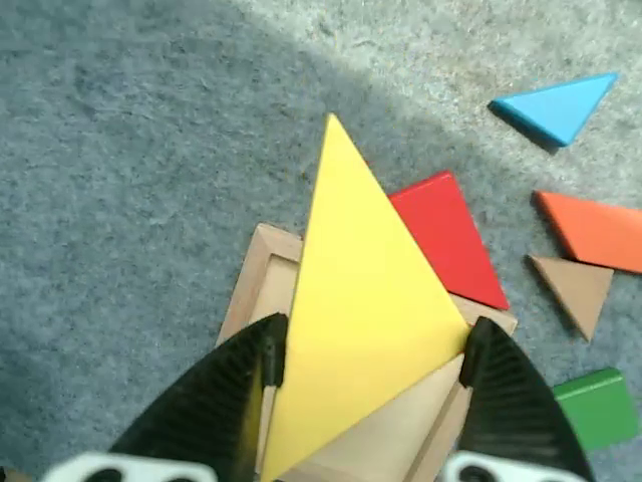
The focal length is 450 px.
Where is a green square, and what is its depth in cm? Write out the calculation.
Location: (600, 407)
Edge pixels: (585, 375), (610, 444)
Apparent size = sqrt((610 - 585)**2 + (444 - 375)**2) = 73 px
Physical size ~ 3.6 cm
Distance = focal length * physical size / apparent size = 450 * 3.6 / 73 = 22.2 cm
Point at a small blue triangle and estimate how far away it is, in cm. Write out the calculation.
Location: (557, 108)
Edge pixels: (551, 87), (564, 146)
Apparent size = sqrt((564 - 551)**2 + (146 - 87)**2) = 60 px
Physical size ~ 2.3 cm
Distance = focal length * physical size / apparent size = 450 * 2.3 / 60 = 17.2 cm
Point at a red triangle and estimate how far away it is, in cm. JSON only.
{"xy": [451, 251], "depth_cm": 19.4}
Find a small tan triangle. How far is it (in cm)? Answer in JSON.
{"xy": [577, 286], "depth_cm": 19.5}
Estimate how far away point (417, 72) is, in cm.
18.5
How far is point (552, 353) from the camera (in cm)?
21.3
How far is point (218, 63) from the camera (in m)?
0.186
